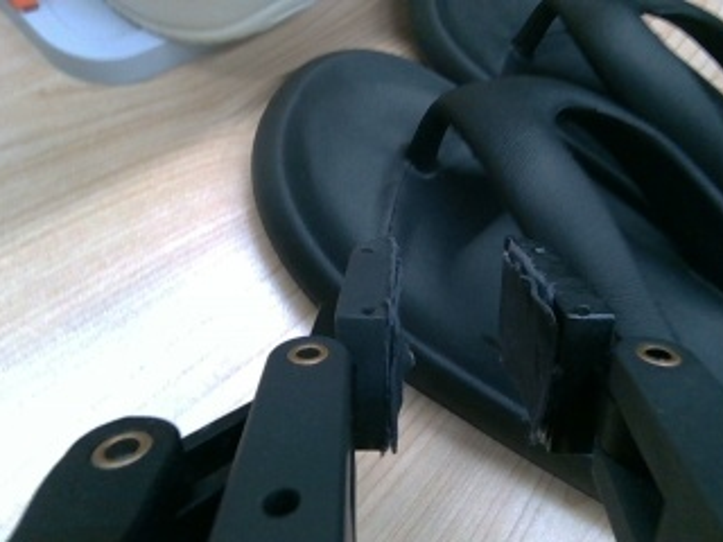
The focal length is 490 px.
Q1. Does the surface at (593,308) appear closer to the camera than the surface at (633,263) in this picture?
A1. yes

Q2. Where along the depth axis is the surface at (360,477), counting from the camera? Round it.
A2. 6 inches from the camera.

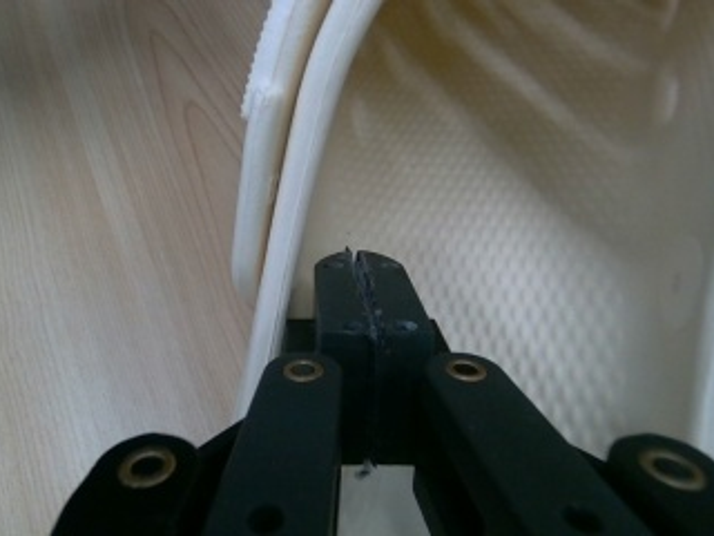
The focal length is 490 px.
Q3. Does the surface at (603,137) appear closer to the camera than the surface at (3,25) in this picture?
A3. yes

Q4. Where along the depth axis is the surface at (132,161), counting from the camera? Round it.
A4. 7 inches from the camera.

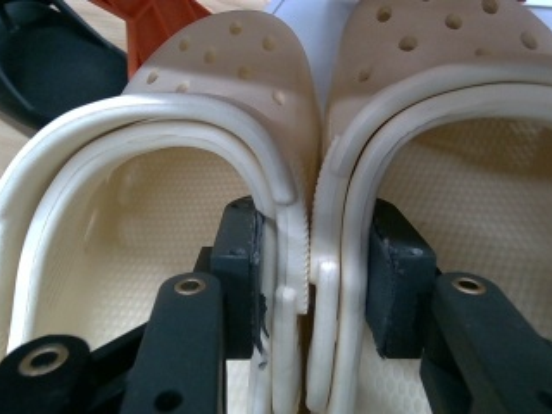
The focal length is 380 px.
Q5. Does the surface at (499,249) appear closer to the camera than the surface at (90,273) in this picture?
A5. yes

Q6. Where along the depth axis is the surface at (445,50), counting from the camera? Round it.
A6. 4 inches from the camera.

